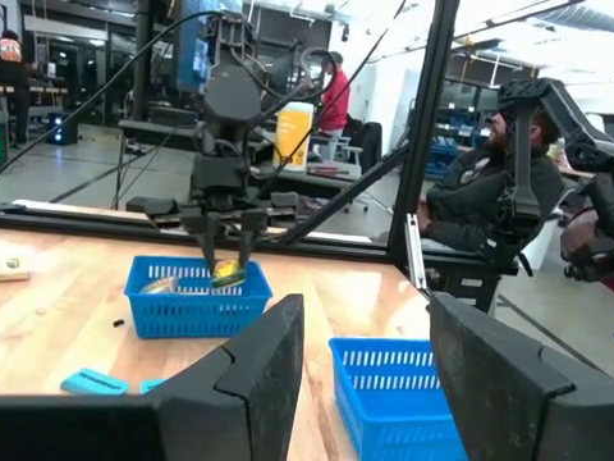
Question: How much distance separates the camera from pixel column 351, row 357? In inches, please.
Answer: 15.3

Question: How far away from the viewer does pixel column 149, row 131 sit? In inches, please.
Answer: 53.0

Question: Distance of pixel column 412, row 375 from the lens? In inches, please.
Answer: 15.7

